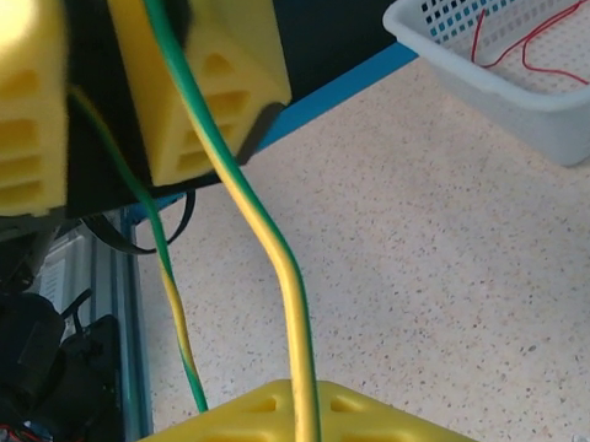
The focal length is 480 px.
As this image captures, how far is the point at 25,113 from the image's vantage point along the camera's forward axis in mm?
66

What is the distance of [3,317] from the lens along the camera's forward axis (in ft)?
1.178

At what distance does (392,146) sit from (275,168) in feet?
0.472

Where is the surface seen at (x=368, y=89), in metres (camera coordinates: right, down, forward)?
(0.093, -0.168, 0.613)

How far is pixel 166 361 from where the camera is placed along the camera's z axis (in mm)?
456

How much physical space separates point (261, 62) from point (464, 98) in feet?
1.544

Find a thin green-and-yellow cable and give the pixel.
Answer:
[299, 333]

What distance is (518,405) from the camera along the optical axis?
30.4 centimetres

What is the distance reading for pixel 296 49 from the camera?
2.101ft

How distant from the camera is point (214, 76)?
0.251ft

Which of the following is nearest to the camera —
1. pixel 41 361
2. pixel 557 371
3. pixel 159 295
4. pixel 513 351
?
pixel 557 371

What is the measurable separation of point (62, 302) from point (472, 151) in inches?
19.87

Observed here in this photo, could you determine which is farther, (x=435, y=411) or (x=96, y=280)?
(x=96, y=280)

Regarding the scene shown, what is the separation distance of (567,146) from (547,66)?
0.160 m

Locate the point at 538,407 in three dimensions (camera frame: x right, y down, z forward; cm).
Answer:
(15.4, 11.7, 29.9)

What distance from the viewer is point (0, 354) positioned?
346 millimetres

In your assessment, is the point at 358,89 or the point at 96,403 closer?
the point at 96,403

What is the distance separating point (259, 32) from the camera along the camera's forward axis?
0.078 meters
